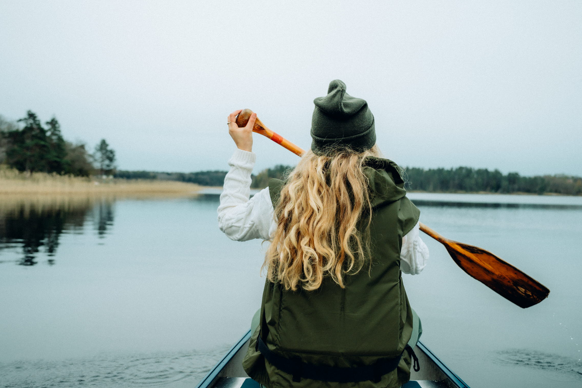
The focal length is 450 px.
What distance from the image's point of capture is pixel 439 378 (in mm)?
2727

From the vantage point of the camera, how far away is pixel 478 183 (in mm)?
62109

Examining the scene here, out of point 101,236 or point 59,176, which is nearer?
point 101,236

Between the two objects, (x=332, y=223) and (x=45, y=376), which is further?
(x=45, y=376)

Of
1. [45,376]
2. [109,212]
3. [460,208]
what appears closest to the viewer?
[45,376]

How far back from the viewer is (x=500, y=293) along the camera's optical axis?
3431 mm

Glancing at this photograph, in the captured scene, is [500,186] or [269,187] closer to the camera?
[269,187]

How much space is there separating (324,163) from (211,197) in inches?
2231

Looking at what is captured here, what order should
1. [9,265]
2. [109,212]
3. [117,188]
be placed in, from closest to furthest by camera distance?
[9,265], [109,212], [117,188]

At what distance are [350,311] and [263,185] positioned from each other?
5235 centimetres

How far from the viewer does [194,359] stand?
4915mm

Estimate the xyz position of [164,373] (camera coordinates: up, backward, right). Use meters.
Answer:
(-1.75, -4.49, -1.22)

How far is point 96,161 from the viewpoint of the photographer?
7413cm

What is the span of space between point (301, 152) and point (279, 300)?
1703mm

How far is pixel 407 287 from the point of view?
8665 mm

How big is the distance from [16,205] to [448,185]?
53.6 metres

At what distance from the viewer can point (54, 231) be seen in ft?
47.2

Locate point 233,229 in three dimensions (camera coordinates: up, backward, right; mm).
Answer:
(-142, -1796, -221)

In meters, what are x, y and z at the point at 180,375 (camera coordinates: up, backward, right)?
(-1.77, -4.48, -1.06)

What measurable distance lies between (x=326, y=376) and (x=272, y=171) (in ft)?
143

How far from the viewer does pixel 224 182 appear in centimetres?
183

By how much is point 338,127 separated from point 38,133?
4280cm

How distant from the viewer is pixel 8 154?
1542 inches
